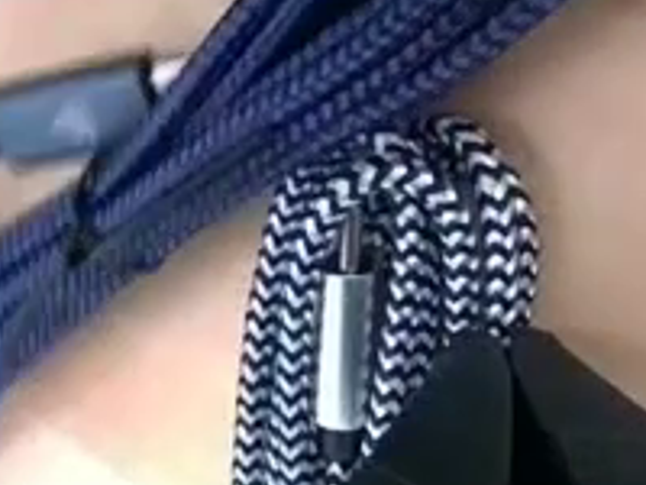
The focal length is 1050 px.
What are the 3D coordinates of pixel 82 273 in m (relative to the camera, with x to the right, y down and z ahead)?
(-0.030, 0.004, 0.137)

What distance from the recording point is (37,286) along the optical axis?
0.462 feet

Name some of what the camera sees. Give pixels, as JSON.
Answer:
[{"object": "black-and-white braided cable", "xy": [350, 331]}]

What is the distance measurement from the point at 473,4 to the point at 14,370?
0.283 ft

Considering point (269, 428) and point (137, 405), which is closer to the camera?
point (269, 428)

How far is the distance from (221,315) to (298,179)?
2.8 centimetres

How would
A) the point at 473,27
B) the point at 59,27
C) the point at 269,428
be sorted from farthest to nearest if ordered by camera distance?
the point at 59,27, the point at 269,428, the point at 473,27

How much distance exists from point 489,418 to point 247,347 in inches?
2.02

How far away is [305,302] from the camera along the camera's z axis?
0.122 metres

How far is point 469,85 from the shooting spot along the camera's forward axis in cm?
11.1

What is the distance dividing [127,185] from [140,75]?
1.4 centimetres

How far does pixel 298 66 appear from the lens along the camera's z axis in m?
0.111

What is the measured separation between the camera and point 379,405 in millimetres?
119

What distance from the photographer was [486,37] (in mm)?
101

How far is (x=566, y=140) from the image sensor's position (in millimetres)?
106

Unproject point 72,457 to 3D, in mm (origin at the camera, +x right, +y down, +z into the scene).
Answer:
(-37, 32, 163)

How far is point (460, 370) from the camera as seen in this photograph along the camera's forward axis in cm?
9.4

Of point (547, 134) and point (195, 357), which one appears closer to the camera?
point (547, 134)
